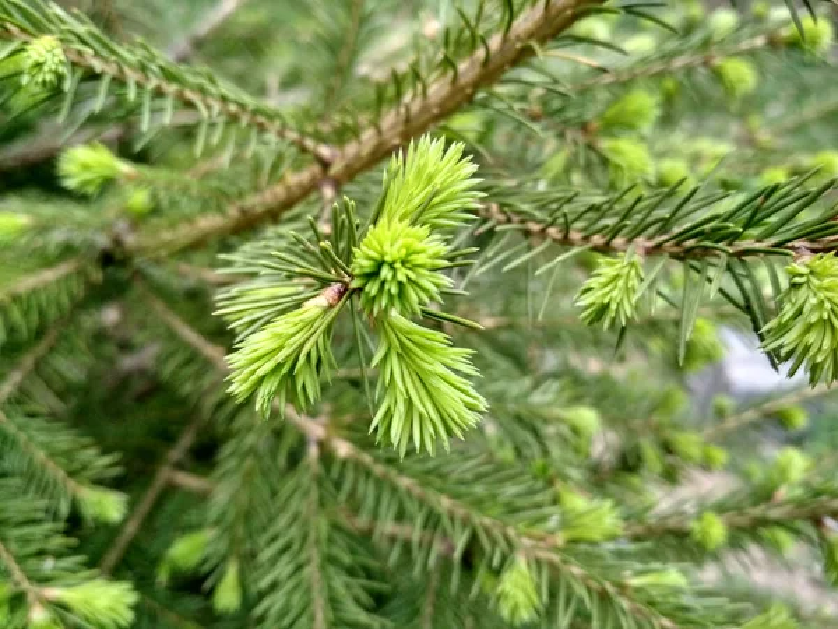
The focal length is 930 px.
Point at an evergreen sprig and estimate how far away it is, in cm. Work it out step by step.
Position in the image: (422, 387)
Endpoints: (404, 317), (435, 452)
Span in the image = sqrt((435 - 404)^2 + (452 - 317)^2) = 139 px
Actual span ≈ 3.0 cm
Depth = focal length * actual span / span in the image = 930 * 3.0 / 139 = 20.1 cm
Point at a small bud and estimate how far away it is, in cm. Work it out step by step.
Position in the image: (400, 269)
Endpoints: (361, 301), (436, 236)
Span in the image = sqrt((436 - 361)^2 + (301 - 236)^2) = 99 px
Actual span ≈ 2.1 cm
Depth = focal length * actual span / span in the image = 930 * 2.1 / 99 = 19.7 cm
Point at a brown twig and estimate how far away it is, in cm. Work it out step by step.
Position in the image: (150, 498)
Endpoints: (102, 573), (200, 417)
Span in the image = sqrt((200 - 102)^2 + (573 - 417)^2) = 184 px
Actual span ≈ 7.4 cm
Depth = focal length * actual span / span in the image = 930 * 7.4 / 184 = 37.4 cm
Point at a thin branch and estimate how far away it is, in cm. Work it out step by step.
Position in the image: (672, 64)
Endpoints: (567, 90), (773, 39)
Span in the image = sqrt((773 - 567)^2 + (90 - 39)^2) = 212 px
Actual span ≈ 7.5 cm
Depth = focal length * actual span / span in the image = 930 * 7.5 / 212 = 32.9 cm
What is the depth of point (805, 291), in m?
0.204
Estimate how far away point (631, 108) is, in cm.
30.8
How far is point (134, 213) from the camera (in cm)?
34.6
